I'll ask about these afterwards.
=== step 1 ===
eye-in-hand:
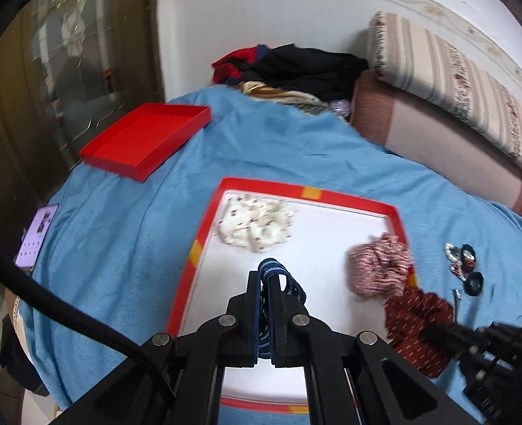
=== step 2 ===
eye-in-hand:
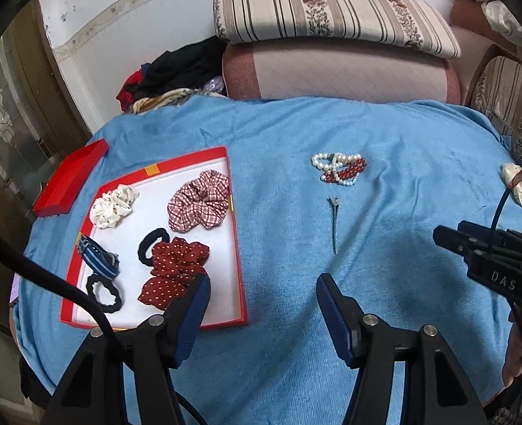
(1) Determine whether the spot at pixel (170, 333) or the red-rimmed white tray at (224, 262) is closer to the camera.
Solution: the spot at pixel (170, 333)
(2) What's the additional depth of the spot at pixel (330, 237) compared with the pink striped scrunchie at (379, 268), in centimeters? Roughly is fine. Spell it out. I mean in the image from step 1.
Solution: five centimetres
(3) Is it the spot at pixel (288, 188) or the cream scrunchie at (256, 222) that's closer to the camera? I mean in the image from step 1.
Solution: the cream scrunchie at (256, 222)
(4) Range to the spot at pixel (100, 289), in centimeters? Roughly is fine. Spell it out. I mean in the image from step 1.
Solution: nineteen centimetres
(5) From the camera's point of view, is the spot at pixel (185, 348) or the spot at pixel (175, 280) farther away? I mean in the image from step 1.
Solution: the spot at pixel (175, 280)
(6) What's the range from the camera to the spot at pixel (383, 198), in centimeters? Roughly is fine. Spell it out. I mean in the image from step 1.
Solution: thirty-four centimetres
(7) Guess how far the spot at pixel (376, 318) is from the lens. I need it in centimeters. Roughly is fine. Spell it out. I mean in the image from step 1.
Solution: nineteen centimetres
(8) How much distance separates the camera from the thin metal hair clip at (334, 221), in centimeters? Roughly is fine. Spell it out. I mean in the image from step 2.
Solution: twenty-five centimetres
